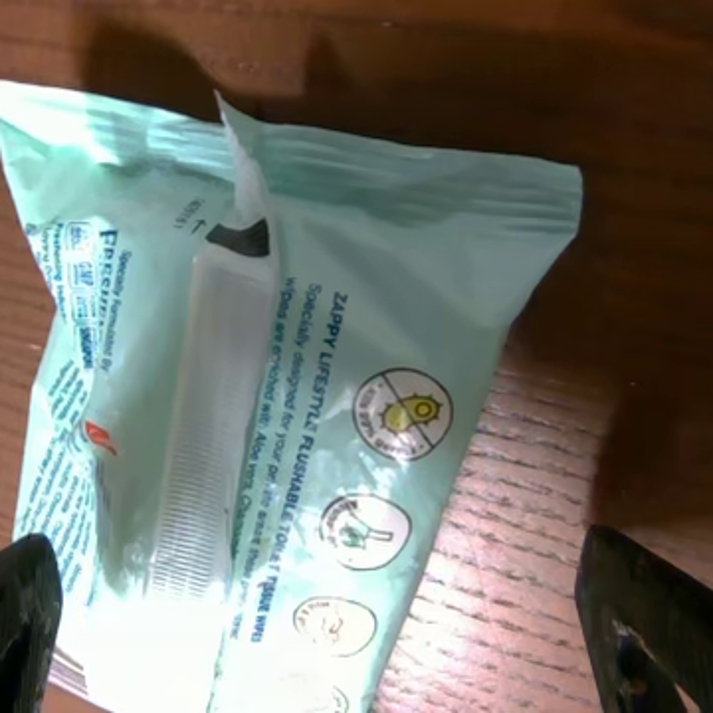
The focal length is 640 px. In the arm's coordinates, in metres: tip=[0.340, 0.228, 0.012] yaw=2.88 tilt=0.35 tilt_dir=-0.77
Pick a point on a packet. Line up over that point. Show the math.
Packet: at (412, 236)
Going straight down, the gripper lands at: (305, 589)
Offset right in the picture ≈ 0.013 m
Offset up in the picture ≈ 0.051 m
Picture right, in the arm's axes = (cos(yaw), sin(yaw)) = (cos(2.88), sin(2.88)) = (-0.966, 0.259)
Picture up, in the arm's axes = (-sin(yaw), cos(yaw)) = (-0.259, -0.966)
Move = offset right * picture right + offset up * picture up = 0.013 * (-0.966, 0.259) + 0.051 * (-0.259, -0.966) = (-0.026, -0.046) m
Goal = tip + move = (0.340, 0.228) + (-0.026, -0.046) = (0.314, 0.182) m
Distance to move = sqrt((-0.026)^2 + (-0.046)^2) = 0.053 m
Lined up before moving (within 0.02 m)? 0.053 >= 0.02, so no
